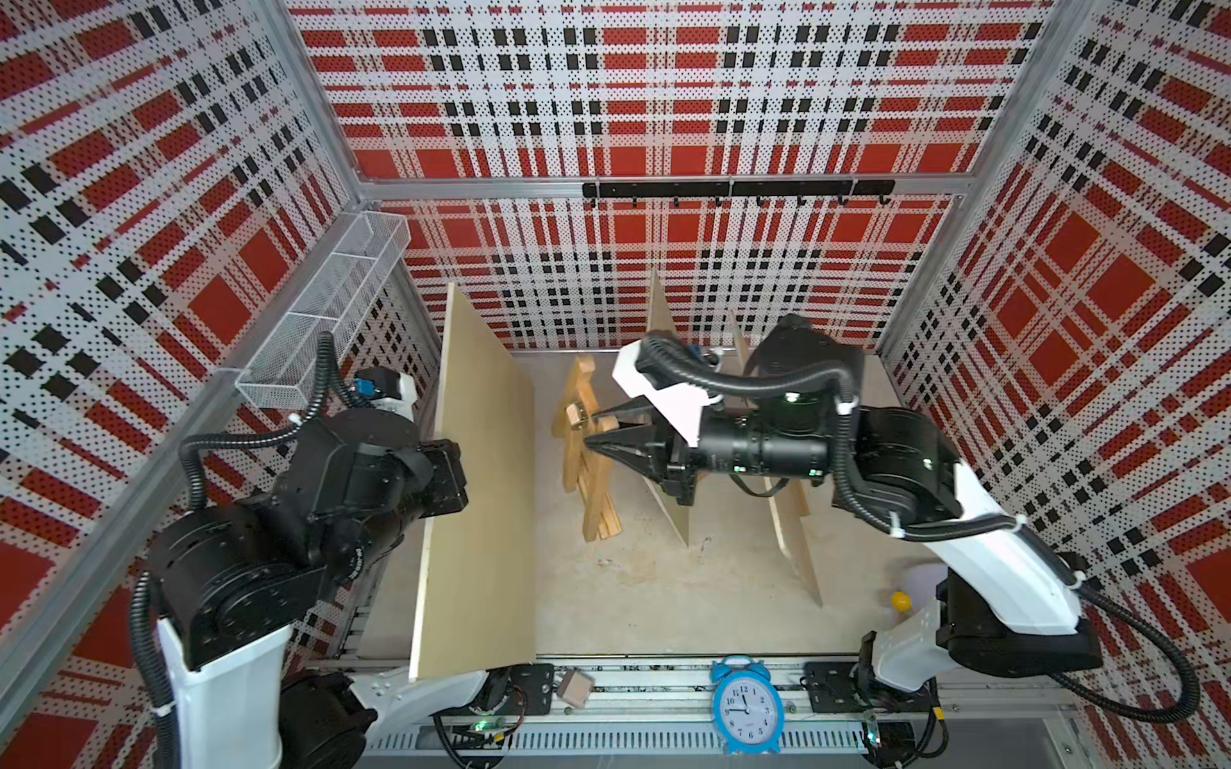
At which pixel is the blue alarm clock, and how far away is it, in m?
(750, 713), 0.708 m
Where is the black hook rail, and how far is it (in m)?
(843, 190), 0.909 m
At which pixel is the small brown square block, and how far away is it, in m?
(576, 687), 0.736 m
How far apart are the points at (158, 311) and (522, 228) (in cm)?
60.8
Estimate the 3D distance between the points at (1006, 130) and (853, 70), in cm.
30.1
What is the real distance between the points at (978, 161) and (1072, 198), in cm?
21.0
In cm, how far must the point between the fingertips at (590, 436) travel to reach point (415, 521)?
17.6
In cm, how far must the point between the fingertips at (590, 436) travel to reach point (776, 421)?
17.9
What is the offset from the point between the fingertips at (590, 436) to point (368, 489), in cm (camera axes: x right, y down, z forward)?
-14.2, 2.8, -11.2
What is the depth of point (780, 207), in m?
0.973
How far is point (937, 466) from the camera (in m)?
0.341
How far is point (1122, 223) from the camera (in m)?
0.650
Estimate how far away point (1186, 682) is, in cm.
36.7
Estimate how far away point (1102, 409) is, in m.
0.683
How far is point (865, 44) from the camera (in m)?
0.752
